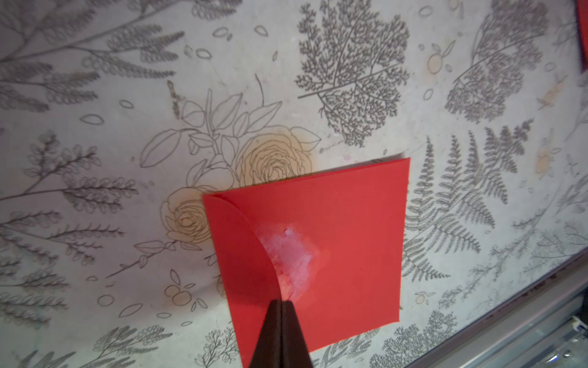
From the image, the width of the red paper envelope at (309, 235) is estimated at 10.6 centimeters.
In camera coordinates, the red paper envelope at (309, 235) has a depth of 10.8 centimeters.
